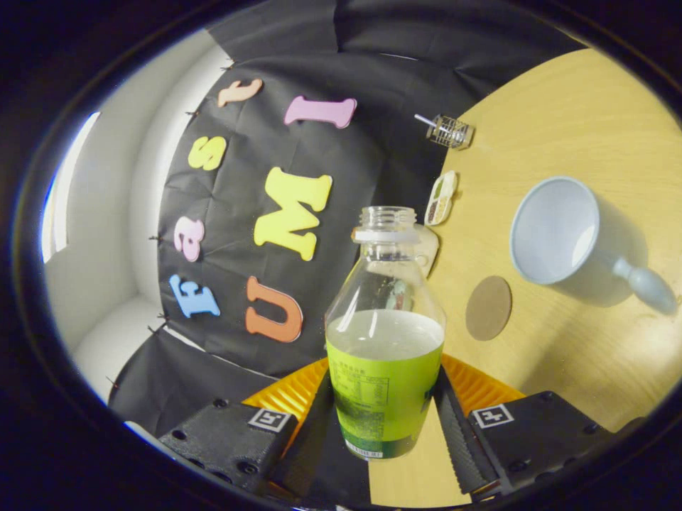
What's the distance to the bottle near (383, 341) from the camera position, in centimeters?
Around 8.8 cm.
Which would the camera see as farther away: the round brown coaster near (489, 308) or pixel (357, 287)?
The round brown coaster near (489, 308).
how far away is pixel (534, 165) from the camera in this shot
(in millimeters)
Around 227 mm.
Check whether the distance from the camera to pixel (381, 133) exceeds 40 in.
No.
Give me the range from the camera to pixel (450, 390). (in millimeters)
Around 80 mm.
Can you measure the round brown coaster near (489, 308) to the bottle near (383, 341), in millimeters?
Around 283 mm.
